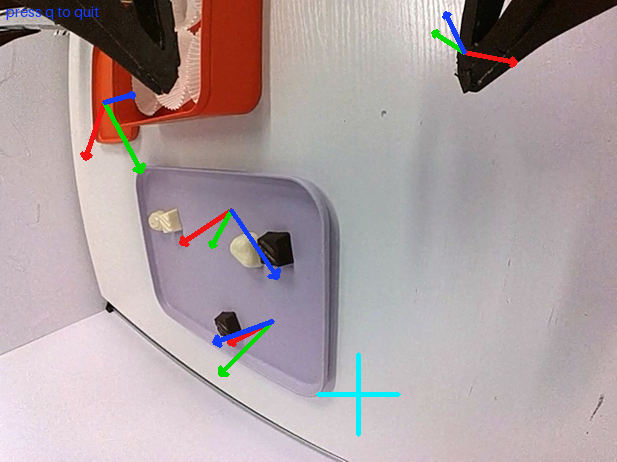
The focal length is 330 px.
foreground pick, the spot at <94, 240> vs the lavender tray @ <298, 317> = The lavender tray @ <298, 317>.
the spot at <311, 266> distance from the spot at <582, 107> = 9 inches.
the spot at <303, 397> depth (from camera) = 13 inches.
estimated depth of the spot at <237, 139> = 11 inches.
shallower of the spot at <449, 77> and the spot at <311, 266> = The spot at <449, 77>.
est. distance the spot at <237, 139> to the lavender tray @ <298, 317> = 7 inches.
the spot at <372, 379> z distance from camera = 11 inches.
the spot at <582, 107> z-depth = 5 inches.
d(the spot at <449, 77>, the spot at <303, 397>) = 13 inches.
